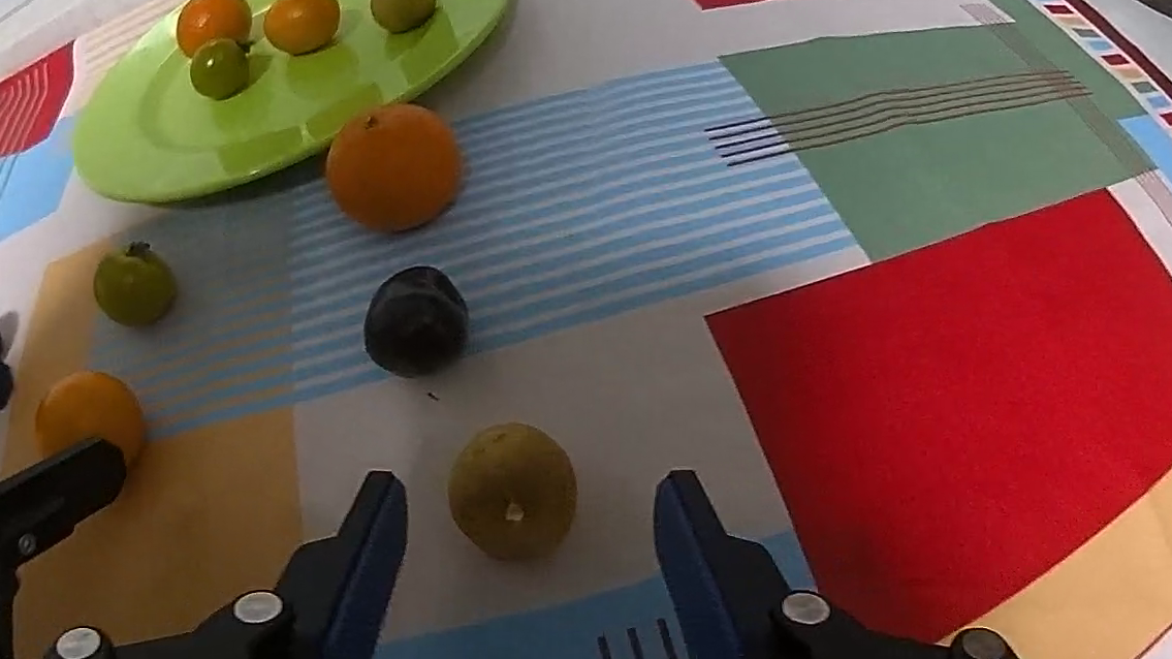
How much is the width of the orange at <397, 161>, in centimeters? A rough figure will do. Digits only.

4

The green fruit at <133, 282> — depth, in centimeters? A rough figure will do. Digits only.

17

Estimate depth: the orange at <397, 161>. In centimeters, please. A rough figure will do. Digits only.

17

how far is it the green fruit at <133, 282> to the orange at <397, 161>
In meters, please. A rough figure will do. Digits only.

0.09

